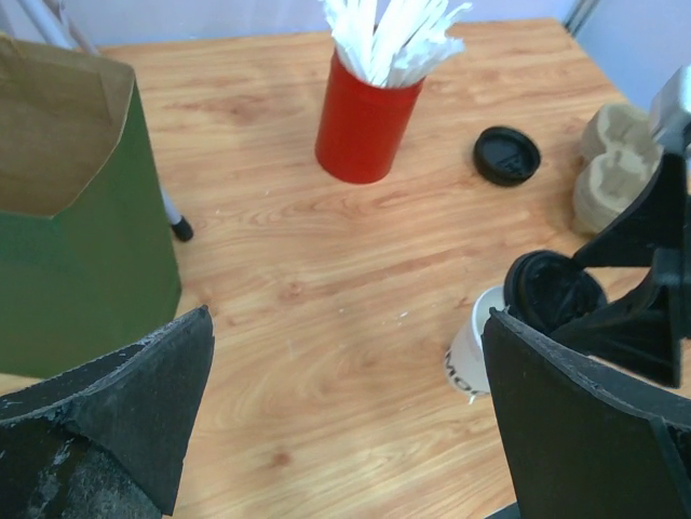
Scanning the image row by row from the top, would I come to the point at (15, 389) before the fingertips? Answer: no
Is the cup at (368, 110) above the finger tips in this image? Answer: yes
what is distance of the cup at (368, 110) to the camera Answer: 50.2 cm
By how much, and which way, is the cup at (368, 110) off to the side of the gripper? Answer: right: 1.7 cm
